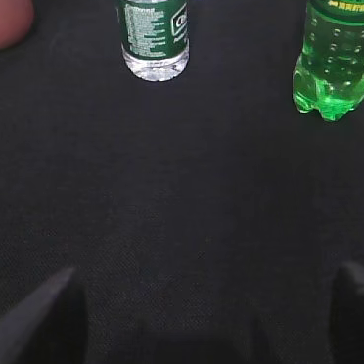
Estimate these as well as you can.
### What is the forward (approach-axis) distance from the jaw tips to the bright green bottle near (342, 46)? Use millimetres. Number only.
199

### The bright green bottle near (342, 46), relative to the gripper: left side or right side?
right

